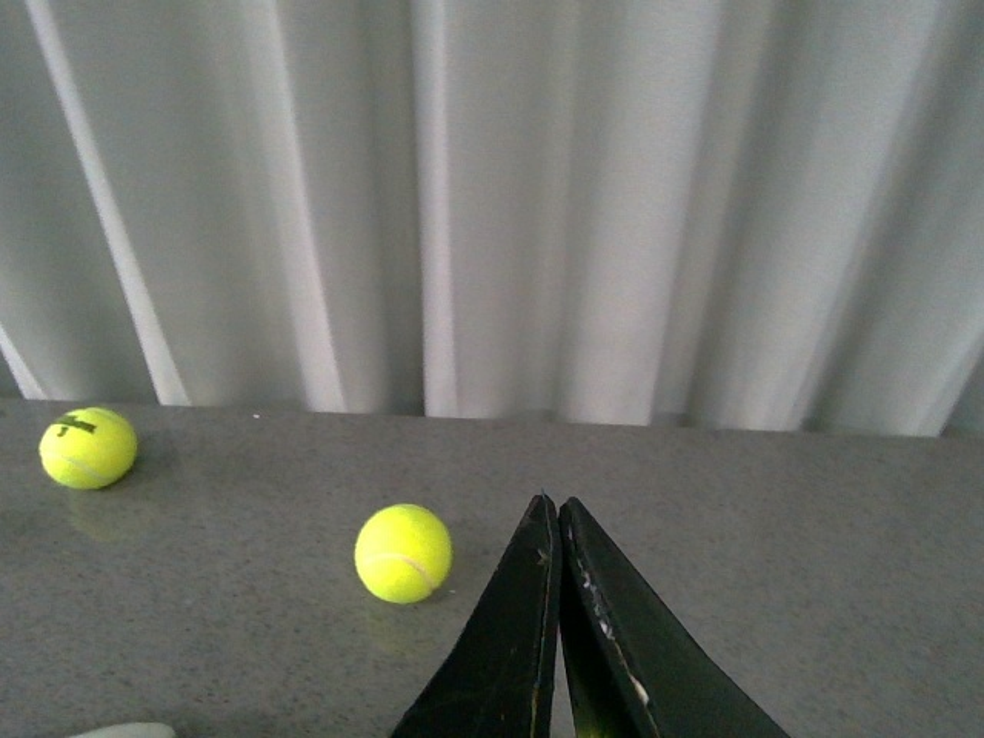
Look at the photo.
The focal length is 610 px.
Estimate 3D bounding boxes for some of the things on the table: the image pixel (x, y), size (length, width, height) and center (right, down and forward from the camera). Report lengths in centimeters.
1. yellow tennis ball: [403, 552], [6.4, 4.0, 6.5], [-6.0, 13.6, 42.0] cm

